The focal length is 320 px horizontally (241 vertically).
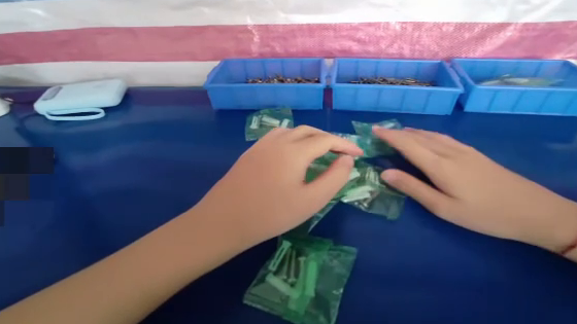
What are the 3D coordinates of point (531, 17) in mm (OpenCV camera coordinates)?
(303, -230, 347)

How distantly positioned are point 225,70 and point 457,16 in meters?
0.326

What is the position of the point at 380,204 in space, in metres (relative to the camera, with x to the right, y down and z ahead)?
(0.075, 0.043, 0.288)

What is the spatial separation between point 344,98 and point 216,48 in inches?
9.08

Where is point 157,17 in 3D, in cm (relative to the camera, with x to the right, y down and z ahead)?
(-18.9, -26.7, 41.3)

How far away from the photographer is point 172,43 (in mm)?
449

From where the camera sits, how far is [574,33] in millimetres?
365

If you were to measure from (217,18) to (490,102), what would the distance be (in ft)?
1.253

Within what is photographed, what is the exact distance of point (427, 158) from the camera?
276mm

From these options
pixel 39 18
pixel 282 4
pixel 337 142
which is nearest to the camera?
pixel 337 142

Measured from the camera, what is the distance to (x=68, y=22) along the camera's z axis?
42.9 centimetres

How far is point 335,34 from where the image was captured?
0.416 metres

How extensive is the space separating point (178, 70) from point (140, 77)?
0.067 meters

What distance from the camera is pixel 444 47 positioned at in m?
0.400

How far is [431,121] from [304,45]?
223mm

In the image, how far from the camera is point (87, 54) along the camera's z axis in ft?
1.566

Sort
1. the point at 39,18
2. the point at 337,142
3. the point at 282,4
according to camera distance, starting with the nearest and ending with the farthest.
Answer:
the point at 337,142
the point at 282,4
the point at 39,18

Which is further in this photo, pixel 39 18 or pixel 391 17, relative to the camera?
pixel 39 18

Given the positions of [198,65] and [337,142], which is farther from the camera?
[198,65]

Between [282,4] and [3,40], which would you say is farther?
[3,40]

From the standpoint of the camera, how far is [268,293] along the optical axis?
246mm

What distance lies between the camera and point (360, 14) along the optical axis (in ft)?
1.269

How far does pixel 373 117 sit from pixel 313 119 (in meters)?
0.077
